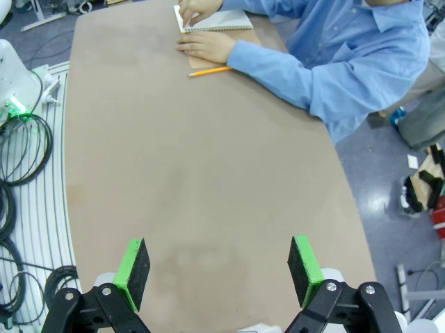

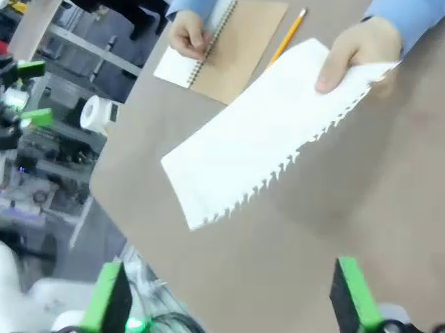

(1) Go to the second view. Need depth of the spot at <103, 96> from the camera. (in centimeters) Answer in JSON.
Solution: {"value_cm": 278.9}
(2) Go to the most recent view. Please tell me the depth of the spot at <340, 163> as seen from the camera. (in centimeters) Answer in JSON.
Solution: {"value_cm": 44.3}
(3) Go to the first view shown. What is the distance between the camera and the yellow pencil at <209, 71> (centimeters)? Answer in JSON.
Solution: {"value_cm": 56.6}
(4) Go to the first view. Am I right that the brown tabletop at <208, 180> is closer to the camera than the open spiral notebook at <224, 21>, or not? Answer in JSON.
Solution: {"value": true}
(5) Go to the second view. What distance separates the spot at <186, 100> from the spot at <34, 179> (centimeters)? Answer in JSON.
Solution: {"value_cm": 256.3}
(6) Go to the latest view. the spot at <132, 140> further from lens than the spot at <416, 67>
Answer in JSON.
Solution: {"value": true}
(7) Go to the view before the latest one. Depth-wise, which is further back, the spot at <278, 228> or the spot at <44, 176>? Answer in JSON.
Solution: {"value": "spot at <44, 176>"}
